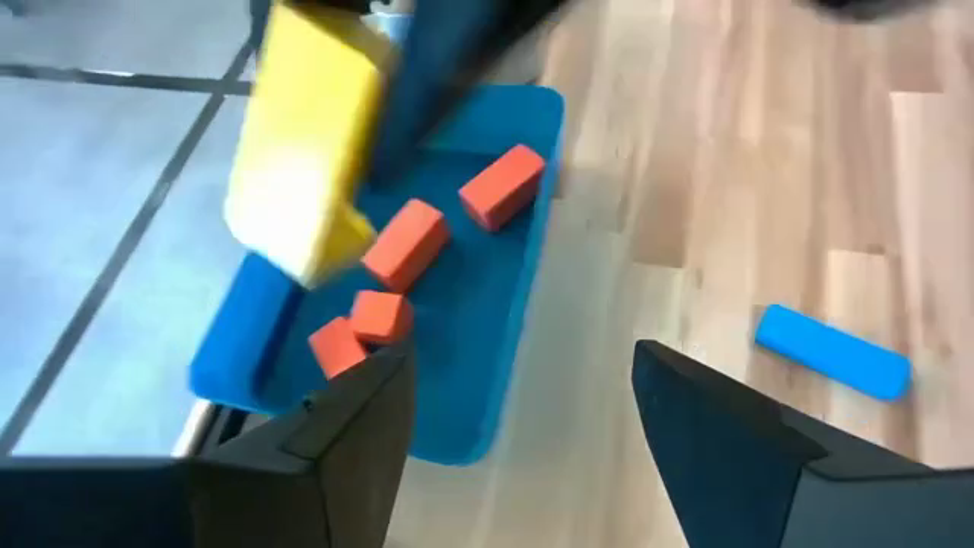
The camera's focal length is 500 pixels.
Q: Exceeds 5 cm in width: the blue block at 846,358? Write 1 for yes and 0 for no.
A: 0
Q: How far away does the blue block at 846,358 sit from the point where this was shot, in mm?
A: Approx. 280 mm.
